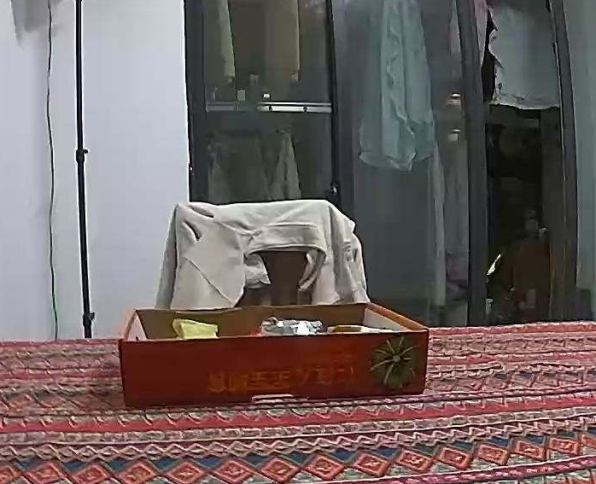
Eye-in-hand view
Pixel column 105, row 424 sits 55.1 centimeters from the camera.
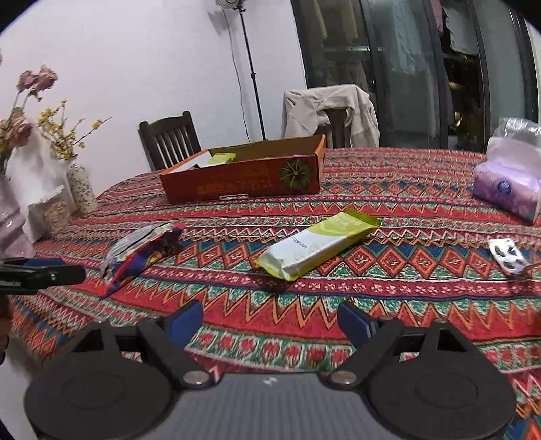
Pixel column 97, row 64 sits 63.2 centimeters from the camera.
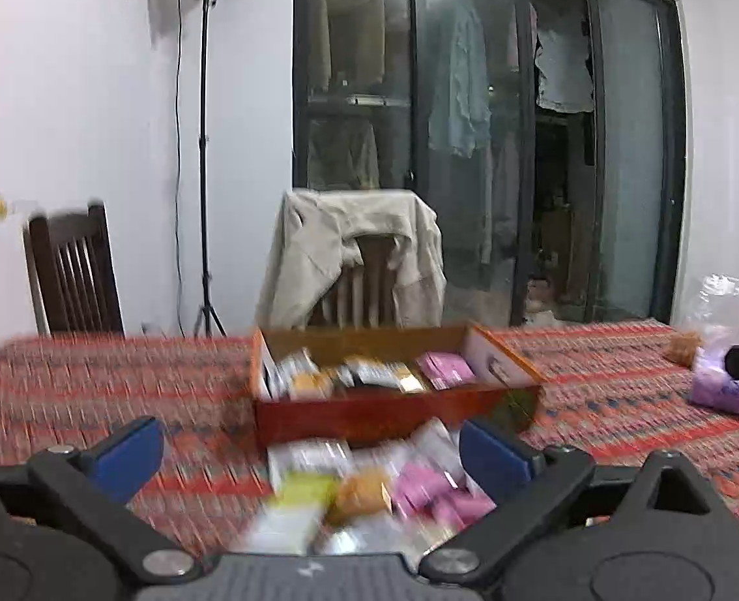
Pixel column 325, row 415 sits 47.8 centimeters from the camera.
